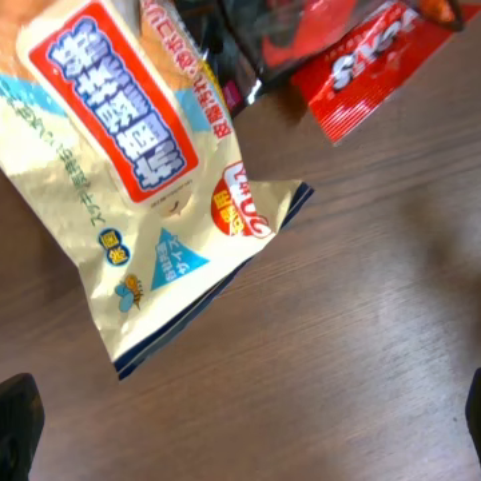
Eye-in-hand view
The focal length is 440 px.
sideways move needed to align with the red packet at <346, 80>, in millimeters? Right 50 mm
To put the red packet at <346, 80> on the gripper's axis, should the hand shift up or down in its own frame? Up
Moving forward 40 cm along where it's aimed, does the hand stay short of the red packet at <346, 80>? No
